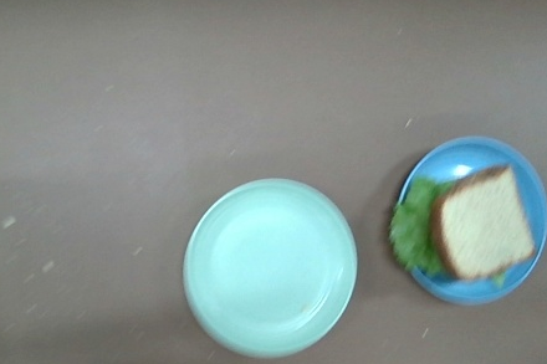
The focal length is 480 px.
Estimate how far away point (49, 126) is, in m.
0.541
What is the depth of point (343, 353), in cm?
58.4
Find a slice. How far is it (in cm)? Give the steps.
Location: (482, 236)
Endpoints: (465, 178), (493, 274)
Size in the image = sqrt((493 - 465)^2 + (274 - 178)^2) = 100 px
True size: about 11.2 cm
Depth = focal length * true size / size in the image = 480 * 11.2 / 100 = 53.8 cm
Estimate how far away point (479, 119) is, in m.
0.603
